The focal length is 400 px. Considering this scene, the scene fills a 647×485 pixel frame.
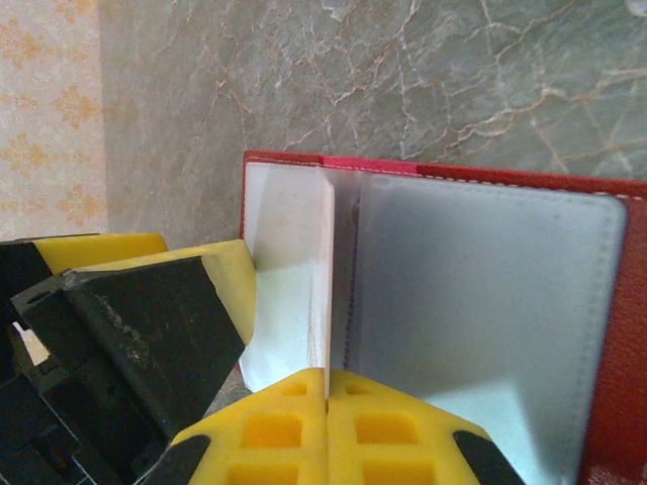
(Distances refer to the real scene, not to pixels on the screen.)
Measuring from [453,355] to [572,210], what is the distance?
4.1 centimetres

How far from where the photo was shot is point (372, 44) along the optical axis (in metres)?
0.112

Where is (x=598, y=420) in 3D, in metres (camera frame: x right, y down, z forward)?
(0.047, 0.032, 0.068)

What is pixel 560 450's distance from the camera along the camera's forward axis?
0.073 meters

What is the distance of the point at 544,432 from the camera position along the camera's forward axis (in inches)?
2.98

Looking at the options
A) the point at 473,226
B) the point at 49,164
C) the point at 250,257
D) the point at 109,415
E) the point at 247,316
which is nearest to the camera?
the point at 473,226

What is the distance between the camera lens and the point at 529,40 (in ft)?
0.251

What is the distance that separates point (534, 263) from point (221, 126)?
0.563 ft

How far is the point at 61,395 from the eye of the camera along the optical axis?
0.332 ft

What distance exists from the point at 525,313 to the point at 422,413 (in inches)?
1.12

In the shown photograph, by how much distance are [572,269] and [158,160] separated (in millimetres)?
314

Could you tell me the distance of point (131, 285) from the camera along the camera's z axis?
0.354ft

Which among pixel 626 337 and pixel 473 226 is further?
pixel 473 226

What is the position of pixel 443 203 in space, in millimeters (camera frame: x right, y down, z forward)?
(27, -8, 92)

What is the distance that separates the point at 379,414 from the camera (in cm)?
7.1

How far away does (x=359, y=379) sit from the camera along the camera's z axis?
0.083 meters

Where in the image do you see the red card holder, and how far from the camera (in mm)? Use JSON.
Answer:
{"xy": [455, 174], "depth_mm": 91}

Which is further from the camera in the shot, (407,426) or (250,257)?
(250,257)
